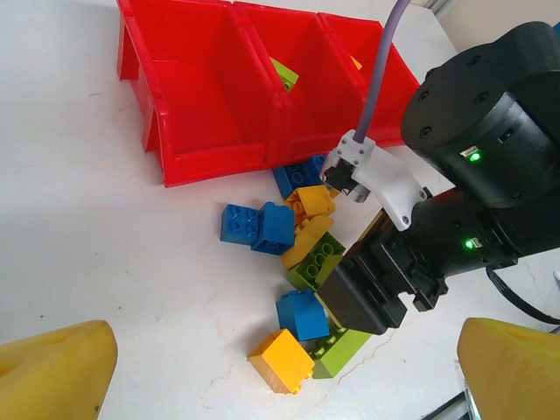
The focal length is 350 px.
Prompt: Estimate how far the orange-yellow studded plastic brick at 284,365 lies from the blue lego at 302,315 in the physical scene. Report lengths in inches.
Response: About 1.7 inches.

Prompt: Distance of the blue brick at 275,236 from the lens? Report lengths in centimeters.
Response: About 31.9 centimeters.

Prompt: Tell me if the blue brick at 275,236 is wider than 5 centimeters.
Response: No.

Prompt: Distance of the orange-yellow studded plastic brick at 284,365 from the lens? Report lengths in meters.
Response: About 0.273 meters.

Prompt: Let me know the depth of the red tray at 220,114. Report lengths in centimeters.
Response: About 39.0 centimeters.

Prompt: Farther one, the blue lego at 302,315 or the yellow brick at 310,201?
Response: The yellow brick.

